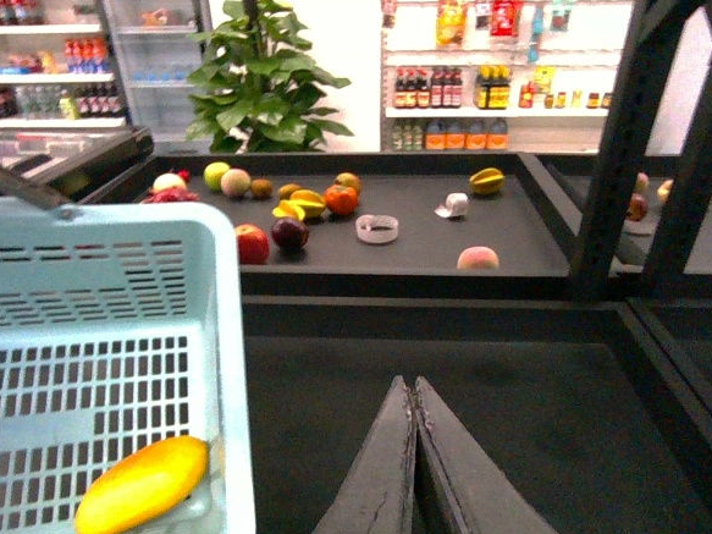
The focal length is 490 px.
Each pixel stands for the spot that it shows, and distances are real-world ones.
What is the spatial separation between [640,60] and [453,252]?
528mm

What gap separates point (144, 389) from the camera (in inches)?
20.02

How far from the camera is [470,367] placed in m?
0.747

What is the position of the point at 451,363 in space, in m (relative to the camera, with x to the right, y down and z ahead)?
(0.149, 0.151, 0.756)

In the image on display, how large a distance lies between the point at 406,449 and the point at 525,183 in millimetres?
1380

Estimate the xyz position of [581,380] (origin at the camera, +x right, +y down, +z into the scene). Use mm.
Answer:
(336, 169, 714)

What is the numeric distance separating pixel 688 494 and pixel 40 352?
0.737 metres

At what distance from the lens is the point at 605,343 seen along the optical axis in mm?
776

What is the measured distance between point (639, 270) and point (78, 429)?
2.907 ft

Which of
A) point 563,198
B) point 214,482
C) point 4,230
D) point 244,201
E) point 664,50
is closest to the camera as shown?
point 4,230

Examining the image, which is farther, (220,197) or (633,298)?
(220,197)

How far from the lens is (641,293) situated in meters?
0.828

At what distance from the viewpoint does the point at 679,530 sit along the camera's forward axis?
1.684 ft

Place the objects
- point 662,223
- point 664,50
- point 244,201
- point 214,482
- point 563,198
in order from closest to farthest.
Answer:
point 214,482
point 664,50
point 662,223
point 563,198
point 244,201

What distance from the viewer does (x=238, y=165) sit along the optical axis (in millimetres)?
1550

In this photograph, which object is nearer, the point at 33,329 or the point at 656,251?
the point at 33,329

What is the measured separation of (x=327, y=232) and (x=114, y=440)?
0.760m

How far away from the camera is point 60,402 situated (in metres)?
0.489

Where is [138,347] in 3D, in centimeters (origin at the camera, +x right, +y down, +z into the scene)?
(-23.6, 8.7, 52.4)

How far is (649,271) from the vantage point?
81.2 cm

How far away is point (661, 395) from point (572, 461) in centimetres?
15.2

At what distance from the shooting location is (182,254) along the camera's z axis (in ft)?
1.427

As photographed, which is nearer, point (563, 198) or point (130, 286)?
point (130, 286)
